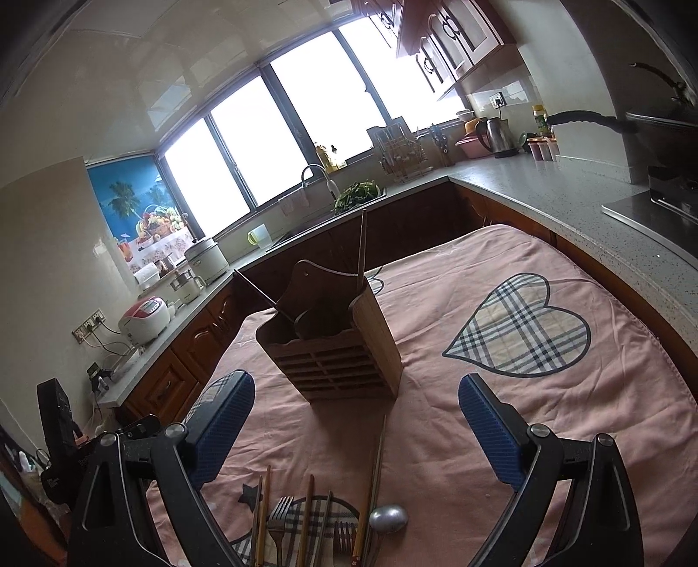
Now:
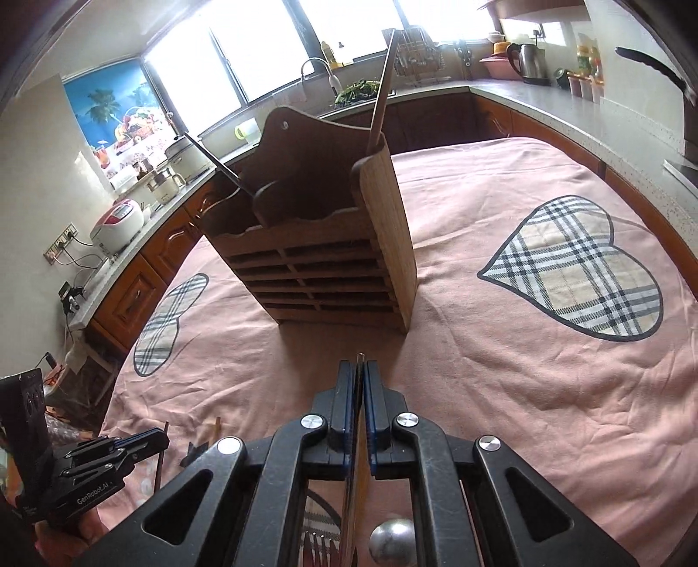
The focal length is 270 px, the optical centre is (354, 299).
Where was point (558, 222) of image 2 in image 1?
[504, 300]
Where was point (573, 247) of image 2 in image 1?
[513, 318]
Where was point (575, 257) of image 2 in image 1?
[514, 325]
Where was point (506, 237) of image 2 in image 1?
[464, 323]
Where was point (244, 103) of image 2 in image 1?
[253, 208]
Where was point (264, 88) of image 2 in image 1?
[269, 193]
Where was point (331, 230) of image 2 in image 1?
[341, 341]
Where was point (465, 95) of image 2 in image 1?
[446, 184]
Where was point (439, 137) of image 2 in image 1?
[429, 229]
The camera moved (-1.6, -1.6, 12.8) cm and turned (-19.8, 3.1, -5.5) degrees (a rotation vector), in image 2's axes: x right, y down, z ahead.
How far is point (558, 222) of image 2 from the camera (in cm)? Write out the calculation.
Match in image 1: (504, 300)
Lens distortion: too large to triangulate
Estimated depth: about 22.7 cm
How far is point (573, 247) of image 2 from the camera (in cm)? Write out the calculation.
Match in image 1: (513, 318)
Lens distortion: too large to triangulate
Estimated depth: about 19.8 cm
